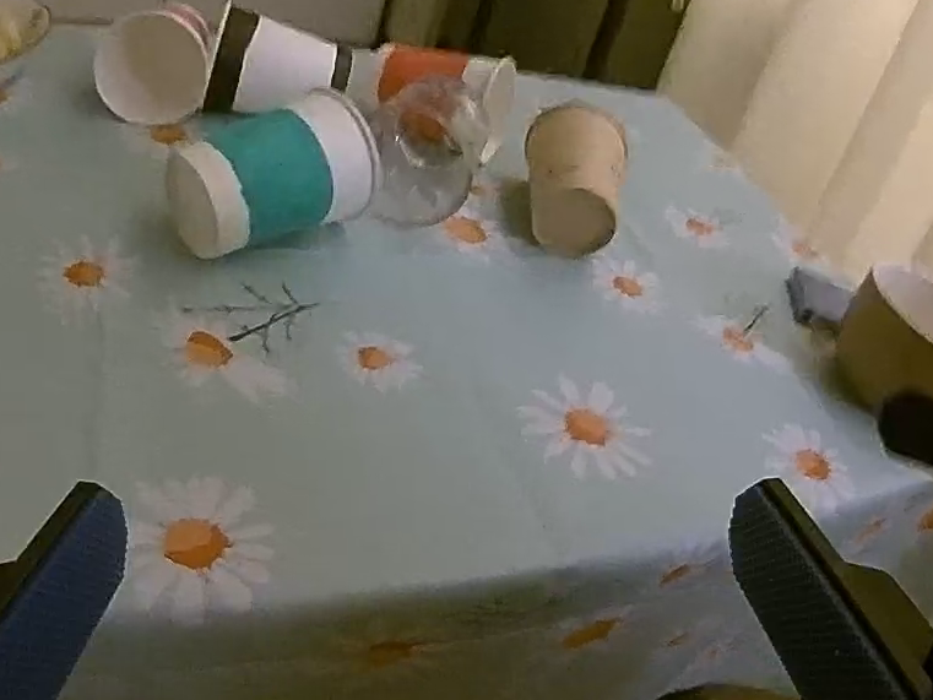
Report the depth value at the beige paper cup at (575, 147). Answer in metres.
Approximately 0.459 m.

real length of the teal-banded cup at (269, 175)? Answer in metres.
0.108 m, roughly.

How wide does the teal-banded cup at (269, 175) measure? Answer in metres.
It measures about 0.063 m.

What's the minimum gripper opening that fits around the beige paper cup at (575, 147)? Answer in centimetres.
It measures about 5.7 cm.

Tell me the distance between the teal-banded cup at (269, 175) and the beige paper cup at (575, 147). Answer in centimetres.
Best guess: 20.0 cm.

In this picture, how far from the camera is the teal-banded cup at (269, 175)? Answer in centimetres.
About 35.1 cm.

